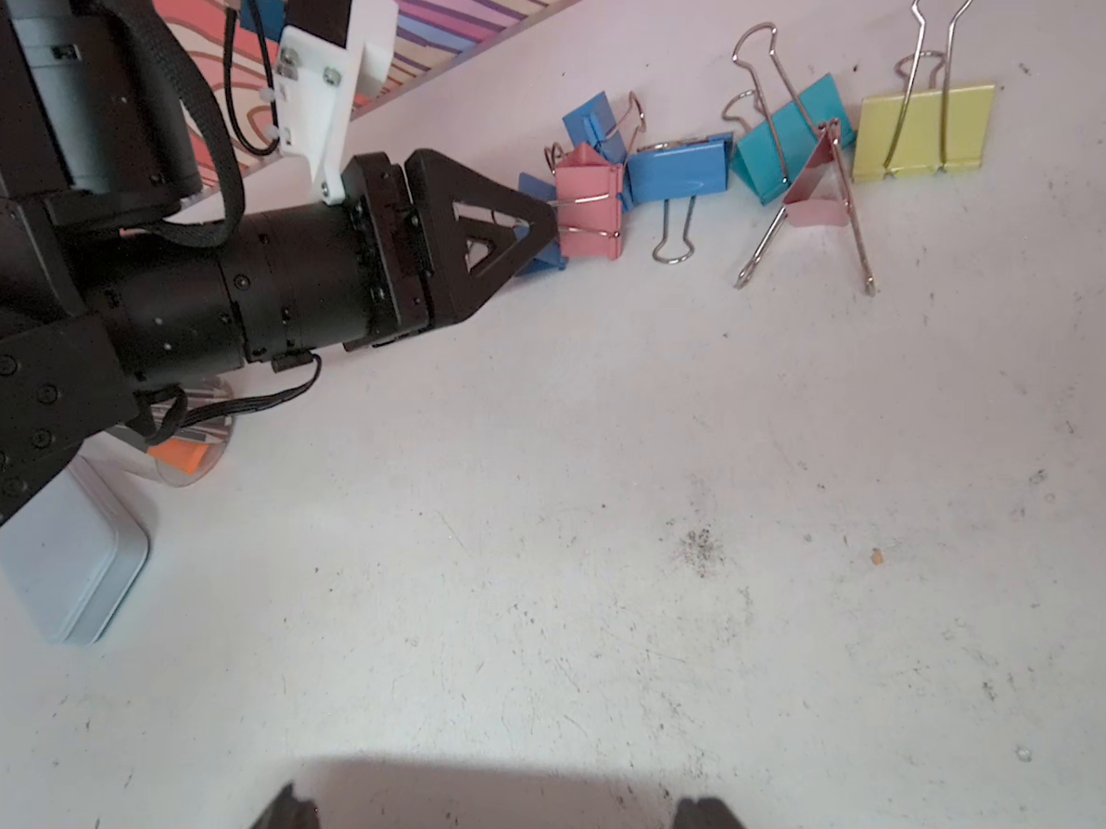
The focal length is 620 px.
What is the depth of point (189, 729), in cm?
38.7
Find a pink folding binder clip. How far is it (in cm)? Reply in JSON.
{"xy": [589, 182], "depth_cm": 33.2}
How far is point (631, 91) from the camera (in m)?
0.40
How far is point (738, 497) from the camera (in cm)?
29.4
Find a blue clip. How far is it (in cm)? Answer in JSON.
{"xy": [676, 170], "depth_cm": 33.9}
